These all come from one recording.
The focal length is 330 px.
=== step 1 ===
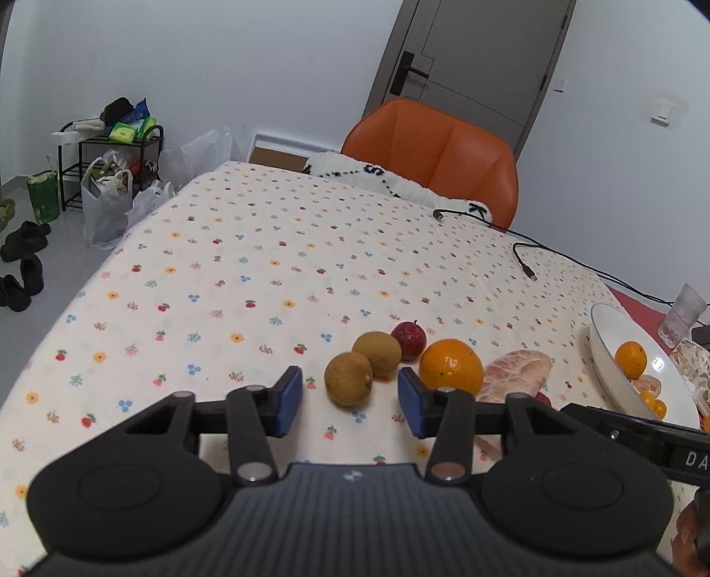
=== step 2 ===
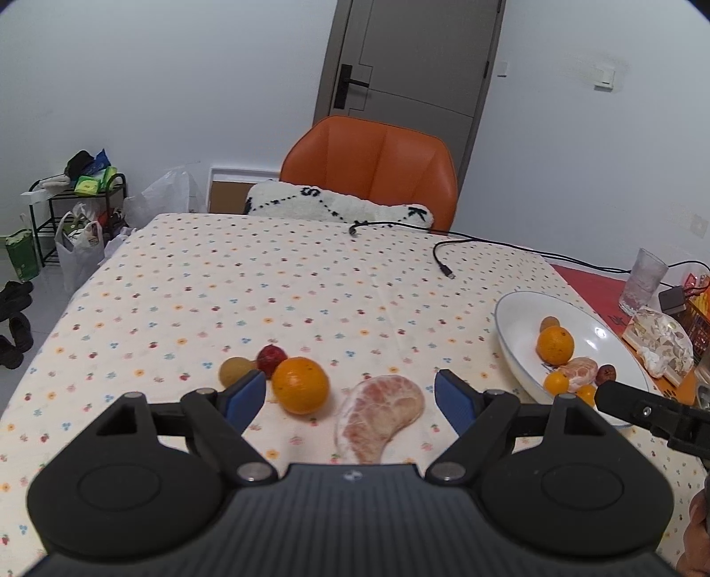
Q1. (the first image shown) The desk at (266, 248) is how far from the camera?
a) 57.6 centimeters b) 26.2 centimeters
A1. b)

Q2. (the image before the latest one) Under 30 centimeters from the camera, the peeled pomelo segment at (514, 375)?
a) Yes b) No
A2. a)

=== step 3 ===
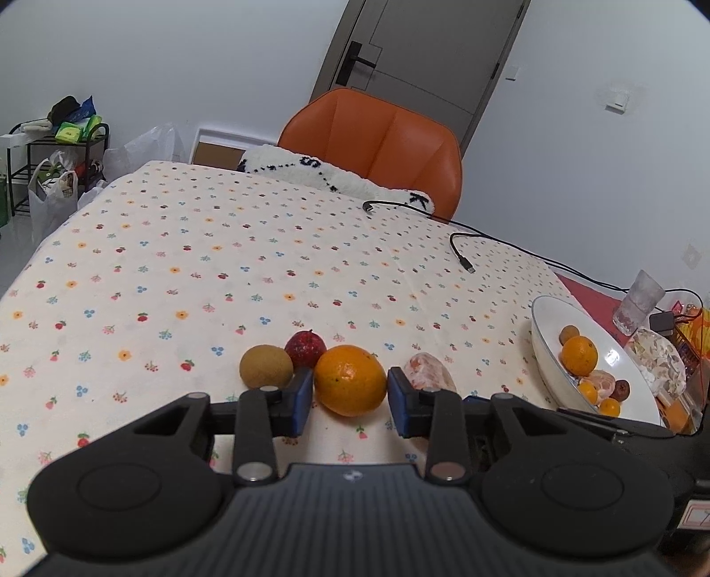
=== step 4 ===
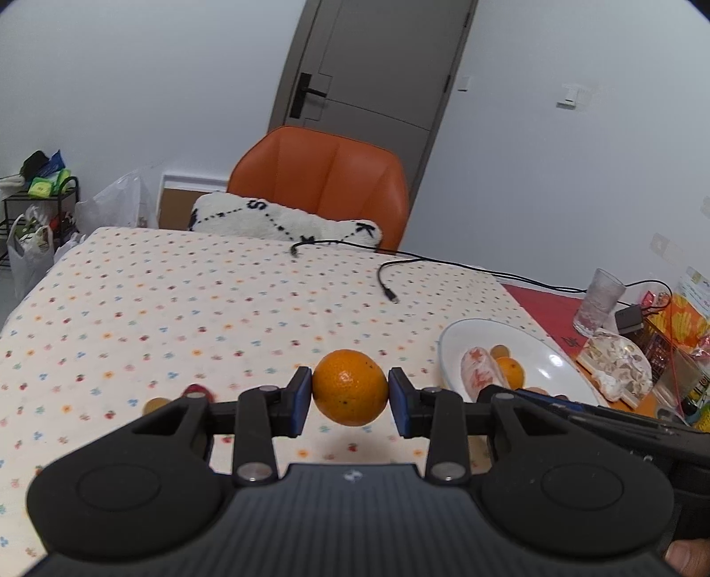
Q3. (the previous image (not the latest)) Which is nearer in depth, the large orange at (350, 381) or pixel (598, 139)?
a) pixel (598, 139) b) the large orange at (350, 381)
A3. b)

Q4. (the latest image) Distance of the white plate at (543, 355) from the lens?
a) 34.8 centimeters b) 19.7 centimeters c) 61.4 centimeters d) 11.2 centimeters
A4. a)

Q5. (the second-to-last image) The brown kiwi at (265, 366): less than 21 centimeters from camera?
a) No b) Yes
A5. b)

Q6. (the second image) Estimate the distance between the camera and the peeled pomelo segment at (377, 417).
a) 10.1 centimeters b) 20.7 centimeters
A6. b)

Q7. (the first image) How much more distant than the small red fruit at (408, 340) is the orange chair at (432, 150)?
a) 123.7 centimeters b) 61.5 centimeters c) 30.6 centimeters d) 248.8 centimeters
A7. b)

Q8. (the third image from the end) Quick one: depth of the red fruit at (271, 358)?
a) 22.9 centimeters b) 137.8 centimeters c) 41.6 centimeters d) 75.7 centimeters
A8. a)

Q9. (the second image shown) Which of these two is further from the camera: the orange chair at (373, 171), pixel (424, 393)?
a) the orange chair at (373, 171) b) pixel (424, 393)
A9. a)

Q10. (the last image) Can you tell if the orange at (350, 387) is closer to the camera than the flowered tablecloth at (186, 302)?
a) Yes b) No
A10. a)

